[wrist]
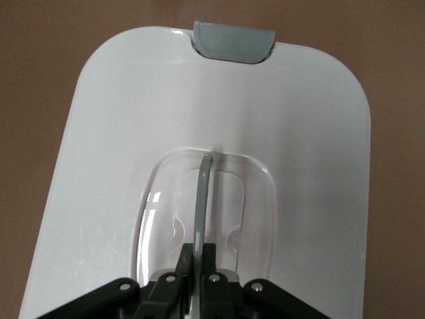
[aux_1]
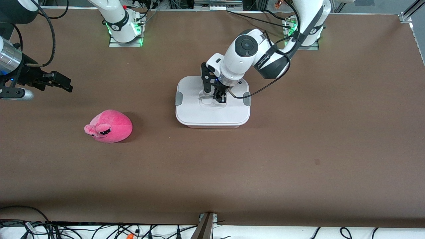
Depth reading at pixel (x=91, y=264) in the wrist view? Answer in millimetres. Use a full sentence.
The estimated depth of pixel (x=91, y=264) in the wrist view from the camera is 176 mm.
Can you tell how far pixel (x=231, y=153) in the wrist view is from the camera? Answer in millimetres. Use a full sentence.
Pixel (x=231, y=153) in the wrist view lies at roughly 195 mm from the camera.
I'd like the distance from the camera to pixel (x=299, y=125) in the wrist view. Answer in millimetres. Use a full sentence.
From the lens, pixel (x=299, y=125) in the wrist view is about 197 mm away.
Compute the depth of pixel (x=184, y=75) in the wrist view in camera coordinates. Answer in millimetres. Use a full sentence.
The estimated depth of pixel (x=184, y=75) in the wrist view from the camera is 203 mm.
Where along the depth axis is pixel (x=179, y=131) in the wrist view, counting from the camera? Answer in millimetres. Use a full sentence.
The camera depth at pixel (x=179, y=131) in the wrist view is 197 mm.
